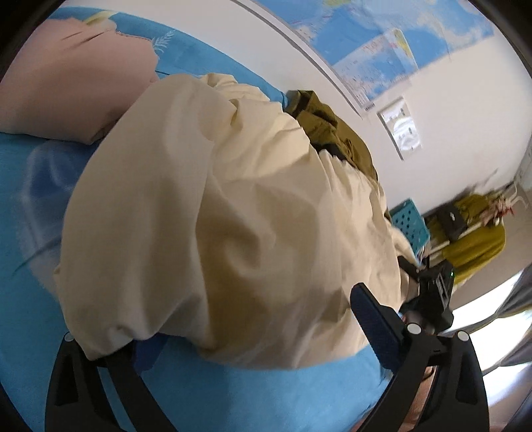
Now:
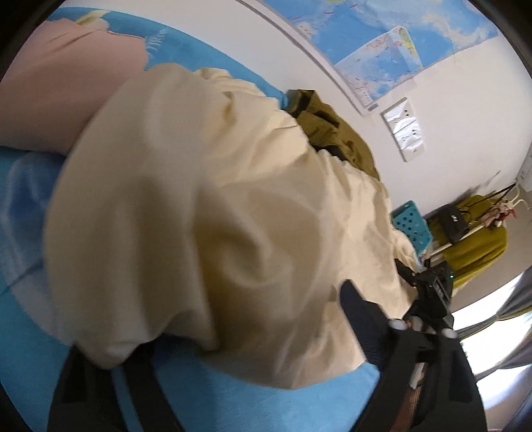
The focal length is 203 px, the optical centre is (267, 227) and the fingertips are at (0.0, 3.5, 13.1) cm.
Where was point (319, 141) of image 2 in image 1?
[317, 139]
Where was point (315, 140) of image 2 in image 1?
[314, 138]
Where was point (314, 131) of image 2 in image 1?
[313, 130]
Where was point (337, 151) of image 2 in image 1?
[335, 149]
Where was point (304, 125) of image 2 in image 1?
[304, 125]
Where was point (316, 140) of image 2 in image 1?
[314, 138]
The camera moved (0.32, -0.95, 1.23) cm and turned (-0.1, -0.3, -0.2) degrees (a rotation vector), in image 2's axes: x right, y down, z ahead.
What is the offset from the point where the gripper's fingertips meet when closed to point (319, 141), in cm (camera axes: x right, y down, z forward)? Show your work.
Match in image 1: (317, 139)
Lens distortion: small
Corrected for the turn = (317, 139) rotated by (0.1, 0.3, 0.2) degrees = (318, 139)
Parallax in y = 139 - 141 = -2 px, too small to triangulate
Depth ~ 30.9 cm
Right of the camera ~ 8.6 cm
Down from the camera ~ -14.3 cm
Offset = (right, down, depth) - fingertips = (8.6, -14.3, 30.9) - (0.0, 3.5, 13.1) = (8.6, -17.8, 17.8) cm
Would the fingertips close on that exact spot? no
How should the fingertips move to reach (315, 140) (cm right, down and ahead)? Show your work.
Match in image 1: (314, 138)
Lens distortion: small
Corrected for the turn = (314, 138) rotated by (0.1, 0.3, 0.2) degrees = (315, 138)
Parallax in y = 138 - 140 = -2 px, too small to triangulate
Depth ~ 31.0 cm
Right of the camera ~ 7.9 cm
Down from the camera ~ -14.4 cm
Offset = (right, down, depth) - fingertips = (7.9, -14.4, 31.0) - (0.0, 3.5, 13.1) = (7.9, -17.9, 17.9) cm
Would the fingertips close on that exact spot? no
